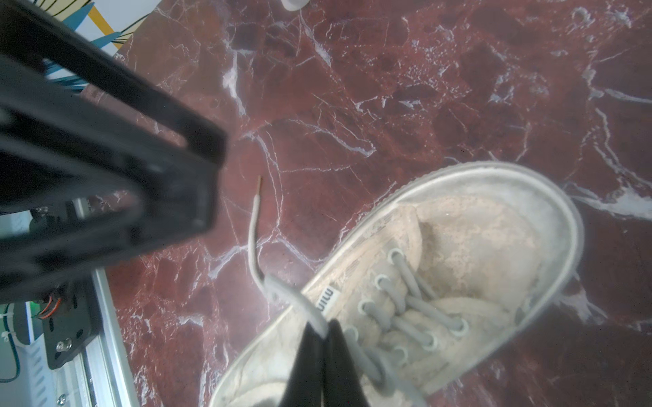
left/right distance from the fingertips to the label @ (329, 299) -> 0.4cm to the right
The eyelets @ (382, 281) right of the gripper? -> Yes
How far forward until the jaws are level with the label @ (329, 299)? -> 2.8cm
How far from the camera would you say the eyelets @ (382, 281) is? -> 12.4cm
